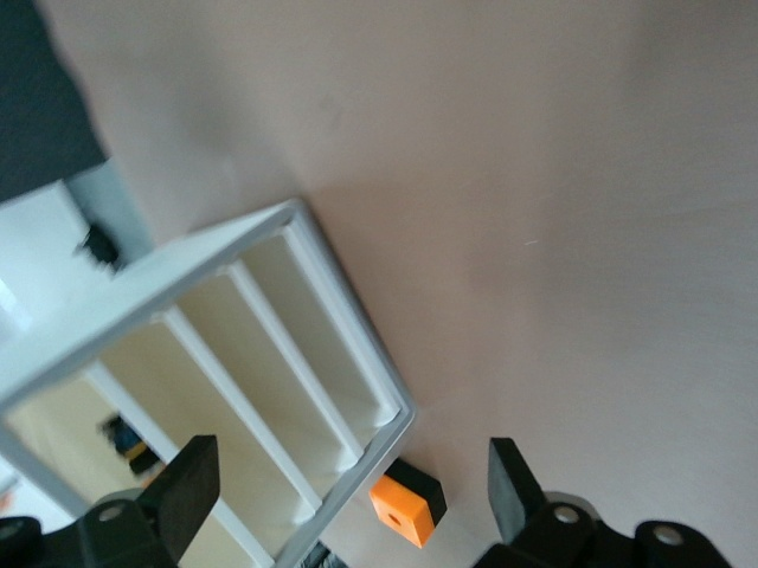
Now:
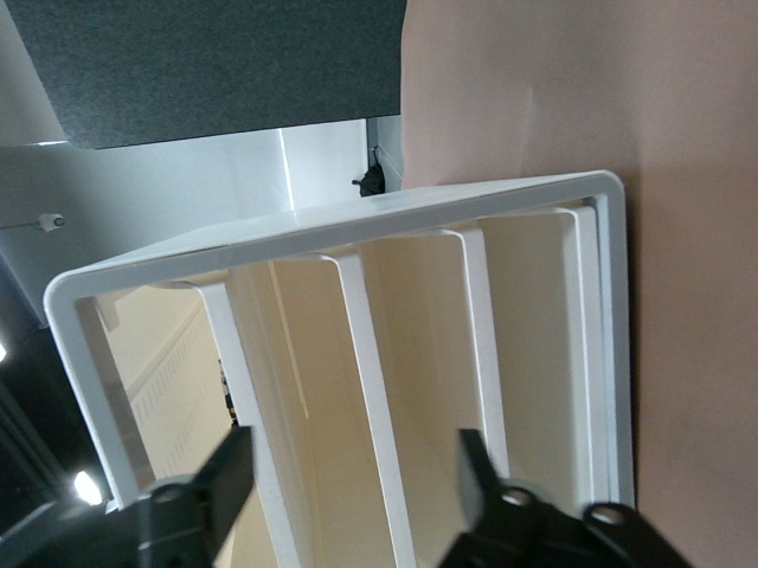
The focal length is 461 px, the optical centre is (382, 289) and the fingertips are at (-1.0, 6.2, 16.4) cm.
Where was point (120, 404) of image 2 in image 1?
[52, 472]
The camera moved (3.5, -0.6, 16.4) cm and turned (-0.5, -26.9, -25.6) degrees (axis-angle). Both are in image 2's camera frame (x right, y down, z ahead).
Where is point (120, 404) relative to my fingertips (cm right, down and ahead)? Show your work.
In image 1: (52, 472)
Lens distortion: small
Corrected for the turn = (52, 472) rotated by (0.5, 26.9, 25.6) degrees = (273, 345)
Shift in x = 273 − 120 = 153 px
Pixels from centre = 273 − 382 = -109 px
Depth = (focal length × move right − pixels from centre × move ahead) ÷ shift = (461 × 3.5 − (-109) × 16.4) ÷ 153 = (1613.5 − (-1787.6)) ÷ 153 = 3401.1 ÷ 153 = 22.2 cm
Right of the camera ≈ -12.8 cm
Down from the camera ≈ 5.6 cm
From the fingertips = (right, down, depth) − fingertips = (-12.8, 5.6, 22.2) − (-1.0, 6.2, 16.4) = (-11.8, -0.6, 5.8) cm
Between the fingers? no
